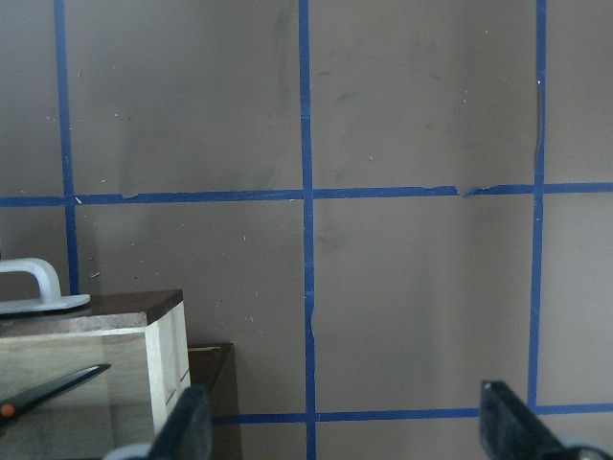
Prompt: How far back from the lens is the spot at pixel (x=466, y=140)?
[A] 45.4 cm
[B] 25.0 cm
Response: A

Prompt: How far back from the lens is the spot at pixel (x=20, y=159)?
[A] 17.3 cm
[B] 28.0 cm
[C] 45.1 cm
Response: C

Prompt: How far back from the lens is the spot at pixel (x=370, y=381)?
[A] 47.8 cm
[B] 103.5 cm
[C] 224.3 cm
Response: A

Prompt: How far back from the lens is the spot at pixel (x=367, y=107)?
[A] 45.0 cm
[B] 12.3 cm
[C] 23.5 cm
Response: A

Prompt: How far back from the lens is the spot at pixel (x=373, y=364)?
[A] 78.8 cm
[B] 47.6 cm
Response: B

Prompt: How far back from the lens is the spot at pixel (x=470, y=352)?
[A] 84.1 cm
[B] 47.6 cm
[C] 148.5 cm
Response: B

